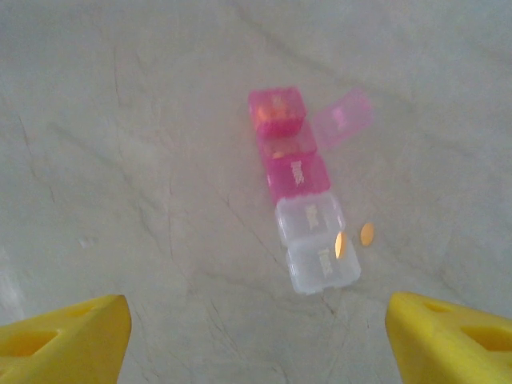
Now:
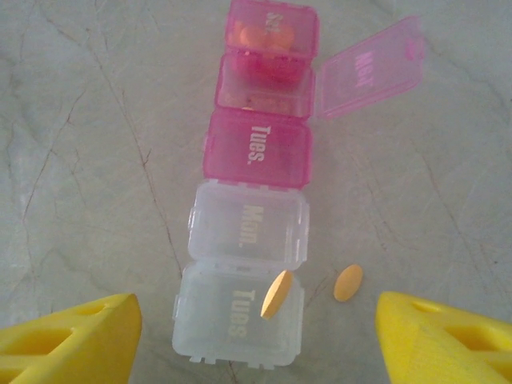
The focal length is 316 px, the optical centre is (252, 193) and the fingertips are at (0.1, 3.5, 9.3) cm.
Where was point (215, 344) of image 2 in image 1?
[319, 281]
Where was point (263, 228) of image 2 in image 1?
[319, 216]
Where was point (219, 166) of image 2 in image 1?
[282, 190]
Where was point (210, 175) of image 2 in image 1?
[279, 197]
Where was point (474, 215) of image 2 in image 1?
[418, 176]
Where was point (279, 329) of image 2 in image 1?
[347, 263]
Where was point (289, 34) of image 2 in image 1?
[287, 106]
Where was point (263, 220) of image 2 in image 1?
[317, 212]
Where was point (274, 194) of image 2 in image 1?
[317, 197]
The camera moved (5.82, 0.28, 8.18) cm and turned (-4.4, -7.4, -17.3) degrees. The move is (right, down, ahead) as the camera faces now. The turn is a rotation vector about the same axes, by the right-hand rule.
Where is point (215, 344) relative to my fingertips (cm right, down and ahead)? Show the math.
In image 1: (319, 281)
Lens distortion: small
With the camera's turn undone = (319, 281) rotated by (4.4, 7.4, 17.3) degrees = (334, 280)
Parallax in x = 334 − 215 = 119 px
Pixels from centre = 334 − 252 = 82 px
Depth = (focal length × move right − pixels from centre × move ahead) ÷ parallax = (316 × 5.82 − 82 × 8.18) ÷ 119 = (1839.12 − 670.76) ÷ 119 = 1168.36 ÷ 119 = 9.8 cm
Right of the camera = (x − centre x) × depth ÷ focal length = (215 − 252) × 9.8 ÷ 316 = -1.1 cm
Down from the camera = (y − centre y) × depth ÷ focal length = (344 − 193) × 9.8 ÷ 316 = 4.7 cm
From the fingertips = (right, down, depth) − fingertips = (-1.1, 4.7, 9.8) − (0.1, 3.5, 9.3) = (-1.2, 1.2, 0.5) cm
If I closed now, would that point be between the fingertips? maybe
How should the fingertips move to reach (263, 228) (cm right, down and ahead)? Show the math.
In image 1: (319, 216)
Lens distortion: small
With the camera's turn undone = (319, 216) rotated by (4.4, 7.4, 17.3) degrees = (355, 218)
Parallax in x = 355 − 263 = 92 px
Pixels from centre = 355 − 252 = 103 px
Depth = (focal length × move right − pixels from centre × move ahead) ÷ parallax = (316 × 5.82 − 103 × 8.18) ÷ 92 = (1839.12 − 842.54) ÷ 92 = 996.58 ÷ 92 = 10.8 cm
Right of the camera = (x − centre x) × depth ÷ focal length = (263 − 252) × 10.8 ÷ 316 = 0.4 cm
Down from the camera = (y − centre y) × depth ÷ focal length = (228 − 193) × 10.8 ÷ 316 = 1.2 cm
From the fingertips = (right, down, depth) − fingertips = (0.4, 1.2, 10.8) − (0.1, 3.5, 9.3) = (0.3, -2.3, 1.5) cm
If I closed now, would that point be between the fingertips? no
